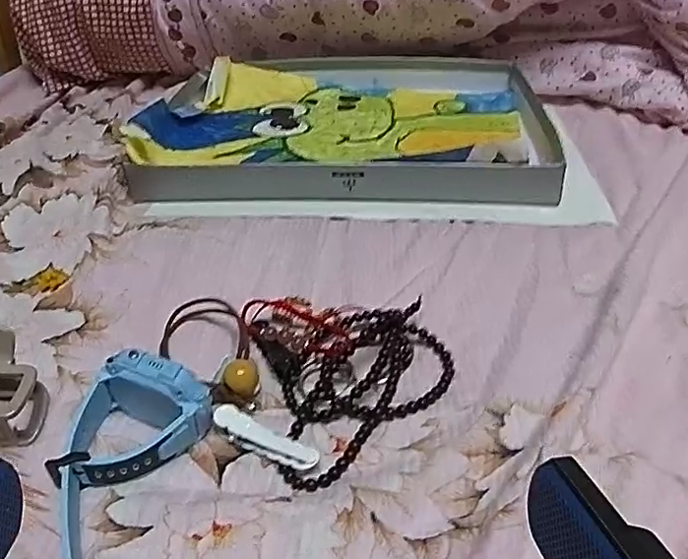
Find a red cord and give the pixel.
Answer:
[286,315]

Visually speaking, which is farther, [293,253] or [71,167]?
[71,167]

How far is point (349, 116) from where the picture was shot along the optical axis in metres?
0.585

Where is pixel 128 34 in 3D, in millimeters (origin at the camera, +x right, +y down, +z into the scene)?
(-251, -295, 649)

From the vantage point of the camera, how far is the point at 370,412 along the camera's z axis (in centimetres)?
28.3

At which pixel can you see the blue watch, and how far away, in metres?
(144, 406), 0.275 metres

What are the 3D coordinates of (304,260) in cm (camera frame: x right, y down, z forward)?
(-2.6, -1.2, 39.5)

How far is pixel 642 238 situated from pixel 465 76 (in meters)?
0.312

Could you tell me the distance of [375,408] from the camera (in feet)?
0.941

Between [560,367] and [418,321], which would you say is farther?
[418,321]

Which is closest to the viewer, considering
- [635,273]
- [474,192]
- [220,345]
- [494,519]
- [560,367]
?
[494,519]

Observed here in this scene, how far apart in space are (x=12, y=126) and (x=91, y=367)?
0.445 m

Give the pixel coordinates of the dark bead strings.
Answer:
(375,382)

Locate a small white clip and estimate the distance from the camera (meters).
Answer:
[267, 436], 0.269 meters

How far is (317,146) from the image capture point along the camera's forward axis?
537mm

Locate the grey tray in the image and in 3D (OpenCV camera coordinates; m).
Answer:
(345, 187), at (0.002, -0.068, 0.448)

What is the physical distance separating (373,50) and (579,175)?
28.6 cm

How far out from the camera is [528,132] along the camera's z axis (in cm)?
54.0

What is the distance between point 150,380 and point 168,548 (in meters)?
0.079

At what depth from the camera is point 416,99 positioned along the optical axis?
2.014 feet

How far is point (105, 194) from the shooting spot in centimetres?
45.9

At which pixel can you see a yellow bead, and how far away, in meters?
[239,379], 0.290 meters

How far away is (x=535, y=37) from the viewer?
2.067ft
